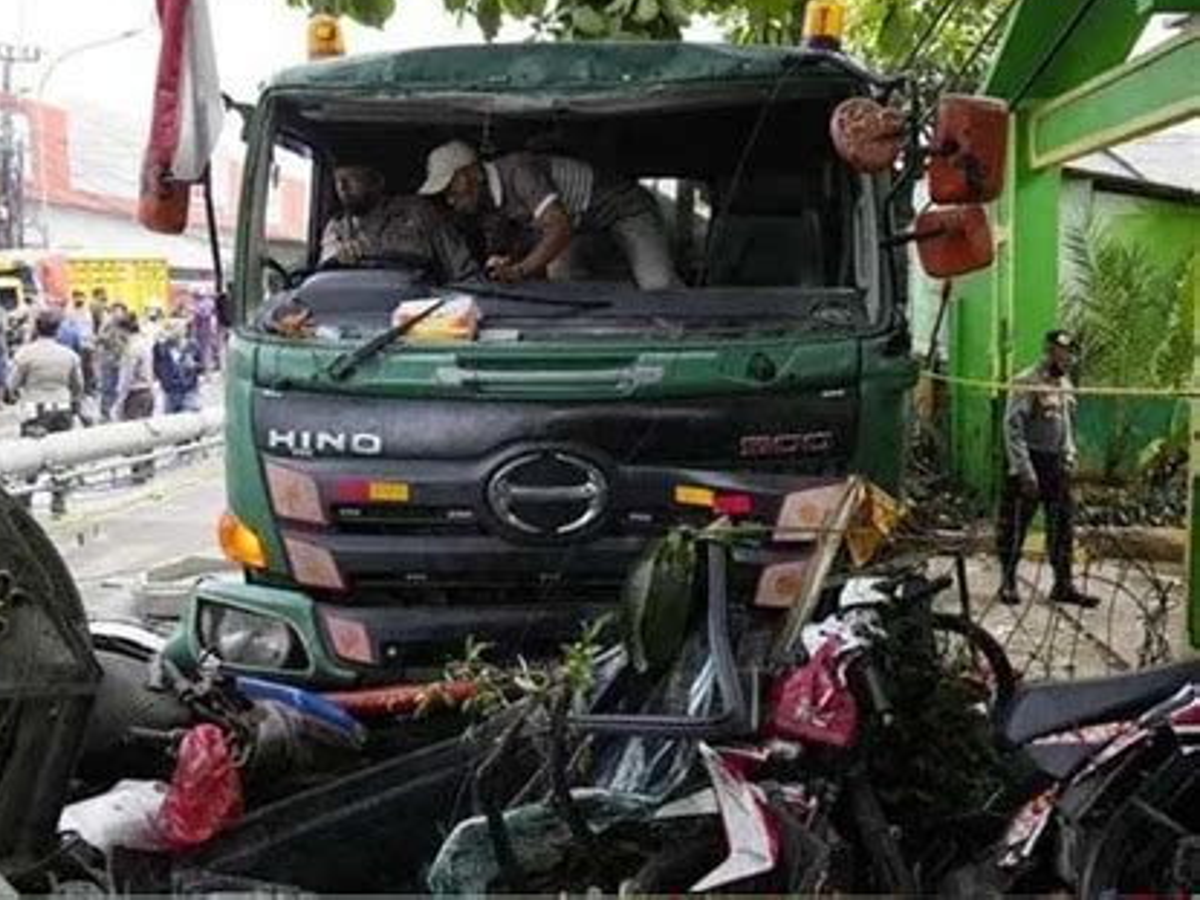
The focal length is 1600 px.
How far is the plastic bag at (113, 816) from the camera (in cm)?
398.0
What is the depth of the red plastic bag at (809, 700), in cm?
350.4
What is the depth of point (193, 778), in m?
3.82
